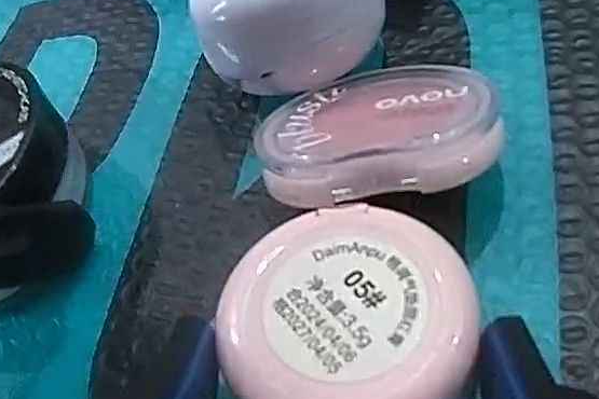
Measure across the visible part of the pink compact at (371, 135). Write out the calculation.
Real span: about 5.3 cm
Edge pixels: (256, 152), (499, 118)
Span in the image = sqrt((499 - 256)^2 + (152 - 118)^2) = 245 px
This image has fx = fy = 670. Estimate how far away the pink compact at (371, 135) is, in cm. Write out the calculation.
Distance from the camera = focal length * real span / span in the image = 670 * 5.3 / 245 = 14.5 cm
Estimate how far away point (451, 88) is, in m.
0.140
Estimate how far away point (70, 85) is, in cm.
20.6
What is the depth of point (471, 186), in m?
0.152
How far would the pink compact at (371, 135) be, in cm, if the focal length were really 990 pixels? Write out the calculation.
Distance from the camera = focal length * real span / span in the image = 990 * 5.3 / 245 = 21.4 cm
